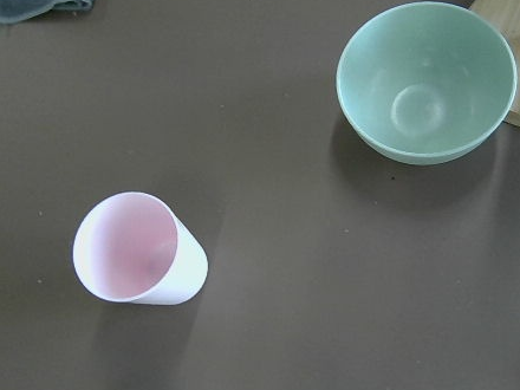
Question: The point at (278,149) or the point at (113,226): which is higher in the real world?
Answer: The point at (113,226) is higher.

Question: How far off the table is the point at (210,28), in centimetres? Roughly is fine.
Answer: Its height is 0 centimeters.

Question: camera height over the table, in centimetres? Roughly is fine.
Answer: The camera is at 42 centimeters.

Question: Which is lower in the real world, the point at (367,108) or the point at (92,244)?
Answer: The point at (367,108) is lower.

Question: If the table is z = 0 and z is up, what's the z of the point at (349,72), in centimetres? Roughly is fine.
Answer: Its height is 5 centimeters.

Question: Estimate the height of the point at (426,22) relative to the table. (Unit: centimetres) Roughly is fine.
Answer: It's 4 centimeters up.

